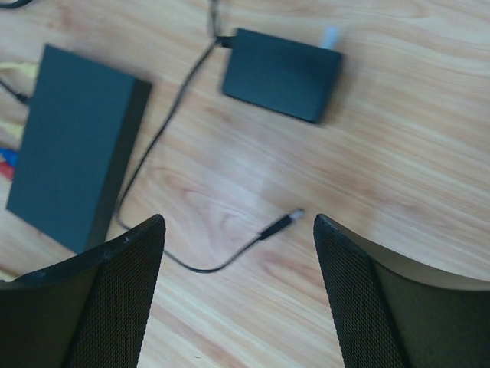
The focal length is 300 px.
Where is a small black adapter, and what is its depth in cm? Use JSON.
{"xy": [288, 77], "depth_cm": 18.1}
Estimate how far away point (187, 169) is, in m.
0.242
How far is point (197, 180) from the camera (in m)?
0.240
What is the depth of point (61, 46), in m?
0.276
